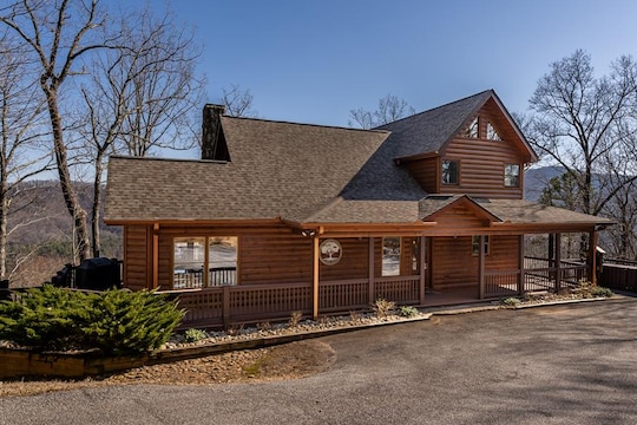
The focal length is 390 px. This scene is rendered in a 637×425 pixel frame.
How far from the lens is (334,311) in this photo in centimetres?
1264

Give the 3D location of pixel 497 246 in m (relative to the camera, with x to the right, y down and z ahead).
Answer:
(8.07, 1.51, 17.22)

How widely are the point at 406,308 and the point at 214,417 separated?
25.9 feet

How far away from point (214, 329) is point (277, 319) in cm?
187

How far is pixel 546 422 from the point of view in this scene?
5801 millimetres

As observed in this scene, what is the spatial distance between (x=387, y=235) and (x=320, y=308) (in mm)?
3275

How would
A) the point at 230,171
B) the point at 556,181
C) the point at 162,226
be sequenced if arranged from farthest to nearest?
1. the point at 556,181
2. the point at 230,171
3. the point at 162,226

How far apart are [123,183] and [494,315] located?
41.7 feet

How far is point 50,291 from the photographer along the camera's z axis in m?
9.78

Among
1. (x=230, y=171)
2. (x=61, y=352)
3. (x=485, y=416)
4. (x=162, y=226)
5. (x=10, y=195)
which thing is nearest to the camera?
(x=485, y=416)

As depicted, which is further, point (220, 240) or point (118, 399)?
point (220, 240)

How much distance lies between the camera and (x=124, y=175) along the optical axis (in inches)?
510

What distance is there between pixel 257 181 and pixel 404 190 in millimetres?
6185

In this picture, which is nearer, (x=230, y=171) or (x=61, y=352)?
(x=61, y=352)

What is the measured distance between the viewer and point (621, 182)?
28946 millimetres

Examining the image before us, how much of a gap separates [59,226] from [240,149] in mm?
12229

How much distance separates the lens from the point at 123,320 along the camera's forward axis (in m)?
8.70

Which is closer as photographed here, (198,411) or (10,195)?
(198,411)

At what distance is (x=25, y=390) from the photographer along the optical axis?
7.30 meters

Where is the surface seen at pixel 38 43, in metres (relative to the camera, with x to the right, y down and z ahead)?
(-14.38, -8.71, 20.96)

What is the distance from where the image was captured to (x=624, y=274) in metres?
16.5

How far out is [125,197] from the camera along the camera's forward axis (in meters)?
11.8

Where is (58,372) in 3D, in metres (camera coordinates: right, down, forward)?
(-5.62, 3.46, 8.75)
